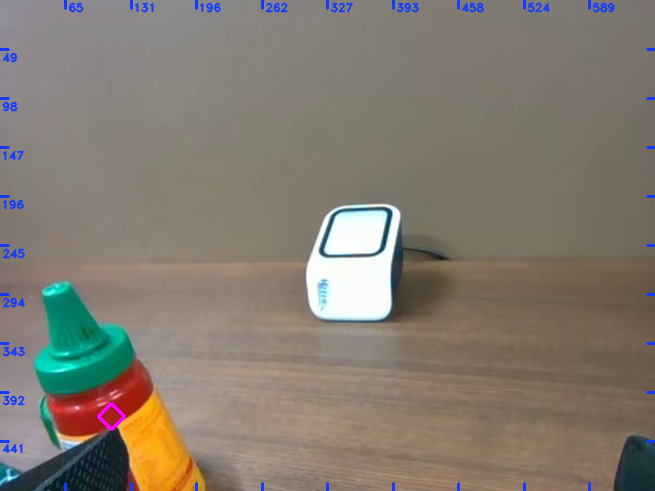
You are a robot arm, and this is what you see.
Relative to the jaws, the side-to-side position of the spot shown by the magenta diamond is 0.12 meters to the left.
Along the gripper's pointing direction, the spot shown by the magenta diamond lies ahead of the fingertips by 0.10 meters.
